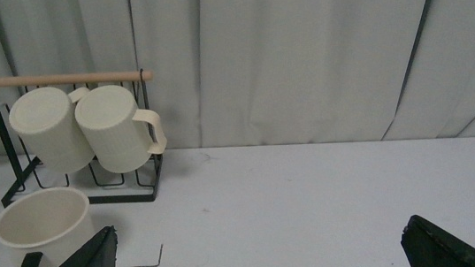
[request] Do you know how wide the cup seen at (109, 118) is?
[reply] roughly 87 mm
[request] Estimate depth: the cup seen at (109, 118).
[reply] roughly 425 mm
